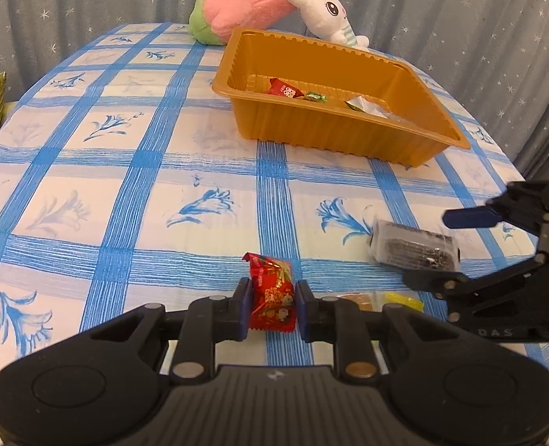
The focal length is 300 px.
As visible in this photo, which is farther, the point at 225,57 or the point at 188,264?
the point at 225,57

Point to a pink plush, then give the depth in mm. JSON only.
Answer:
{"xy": [247, 4], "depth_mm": 393}

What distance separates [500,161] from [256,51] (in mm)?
442

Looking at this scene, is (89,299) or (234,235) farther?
(234,235)

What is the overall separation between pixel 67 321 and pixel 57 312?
1.0 centimetres

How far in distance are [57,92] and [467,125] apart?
2.227 ft

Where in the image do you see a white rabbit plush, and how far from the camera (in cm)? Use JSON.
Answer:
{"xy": [330, 14], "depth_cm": 39.8}

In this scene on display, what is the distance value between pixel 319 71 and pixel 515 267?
35.9cm

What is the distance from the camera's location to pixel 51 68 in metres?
0.590

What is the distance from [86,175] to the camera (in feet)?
0.718

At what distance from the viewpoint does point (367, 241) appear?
0.229m

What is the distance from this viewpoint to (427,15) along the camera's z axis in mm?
614

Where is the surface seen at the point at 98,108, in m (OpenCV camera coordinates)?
(-0.207, -0.132, 0.282)

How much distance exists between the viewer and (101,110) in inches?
11.03

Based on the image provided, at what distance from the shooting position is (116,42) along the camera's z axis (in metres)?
0.438

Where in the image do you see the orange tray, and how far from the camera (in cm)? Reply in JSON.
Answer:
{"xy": [345, 138], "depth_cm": 27.6}

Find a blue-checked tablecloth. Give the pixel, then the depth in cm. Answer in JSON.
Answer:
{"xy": [124, 185], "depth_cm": 22.1}

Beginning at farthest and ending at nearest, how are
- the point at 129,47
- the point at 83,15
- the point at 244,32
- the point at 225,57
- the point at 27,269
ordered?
the point at 83,15 > the point at 129,47 > the point at 244,32 > the point at 225,57 > the point at 27,269

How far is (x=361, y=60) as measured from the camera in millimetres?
368

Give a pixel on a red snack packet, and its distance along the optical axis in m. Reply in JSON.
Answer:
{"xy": [271, 295], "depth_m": 0.142}

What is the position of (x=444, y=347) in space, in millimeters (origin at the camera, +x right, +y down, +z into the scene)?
(44, 33, 62)

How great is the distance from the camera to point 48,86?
0.301 metres
